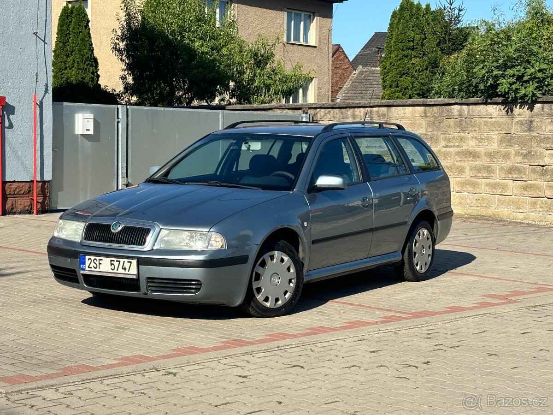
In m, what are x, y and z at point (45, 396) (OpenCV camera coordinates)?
(-1.32, 1.08, 4.96)

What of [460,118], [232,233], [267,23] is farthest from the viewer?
[267,23]

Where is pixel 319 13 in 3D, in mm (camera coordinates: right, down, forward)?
(1786, -8119, 36344)

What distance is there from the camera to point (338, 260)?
27.3 feet

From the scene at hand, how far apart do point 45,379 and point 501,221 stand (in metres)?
12.5

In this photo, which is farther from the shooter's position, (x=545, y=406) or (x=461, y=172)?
(x=461, y=172)

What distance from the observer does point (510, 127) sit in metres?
16.3

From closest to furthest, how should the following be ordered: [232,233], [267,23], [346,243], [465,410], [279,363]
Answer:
[465,410] → [279,363] → [232,233] → [346,243] → [267,23]

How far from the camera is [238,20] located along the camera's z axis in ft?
107

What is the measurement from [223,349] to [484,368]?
1.81 metres

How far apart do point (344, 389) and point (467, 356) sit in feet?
4.39

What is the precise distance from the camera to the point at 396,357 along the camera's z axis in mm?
6125

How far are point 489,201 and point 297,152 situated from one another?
9.37 m

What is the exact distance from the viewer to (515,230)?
1515 cm

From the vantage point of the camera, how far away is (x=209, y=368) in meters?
5.67

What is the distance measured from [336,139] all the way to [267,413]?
435 centimetres

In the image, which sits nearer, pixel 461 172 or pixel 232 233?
pixel 232 233

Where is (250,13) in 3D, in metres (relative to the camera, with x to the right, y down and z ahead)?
(-1.00, -7.44, 33.31)

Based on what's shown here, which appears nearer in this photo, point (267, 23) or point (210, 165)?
point (210, 165)

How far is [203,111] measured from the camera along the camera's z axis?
63.7 ft

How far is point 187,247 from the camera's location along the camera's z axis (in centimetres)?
685

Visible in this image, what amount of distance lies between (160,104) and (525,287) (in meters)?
17.9

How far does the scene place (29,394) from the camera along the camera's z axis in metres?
4.99
